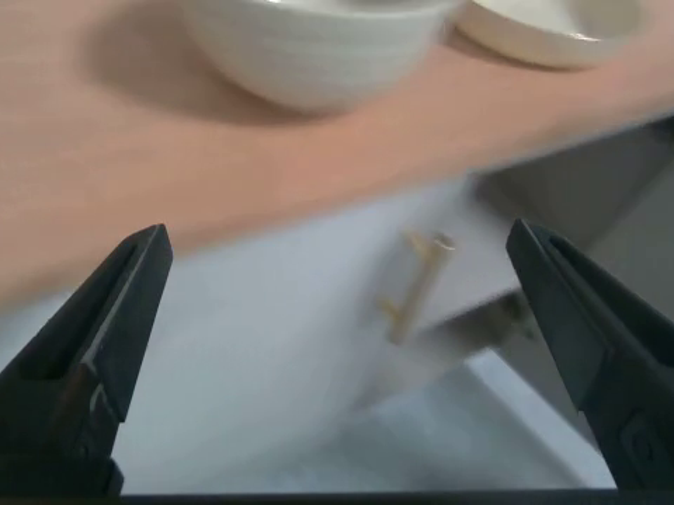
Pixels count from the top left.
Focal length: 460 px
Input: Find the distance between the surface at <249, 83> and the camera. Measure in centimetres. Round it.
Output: 22
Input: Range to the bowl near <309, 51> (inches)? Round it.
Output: 8
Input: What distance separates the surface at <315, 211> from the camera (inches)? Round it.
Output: 9
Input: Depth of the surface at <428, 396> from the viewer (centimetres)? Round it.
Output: 91
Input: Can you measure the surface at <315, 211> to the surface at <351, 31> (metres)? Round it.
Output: 0.08
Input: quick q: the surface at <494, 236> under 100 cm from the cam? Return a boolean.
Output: true
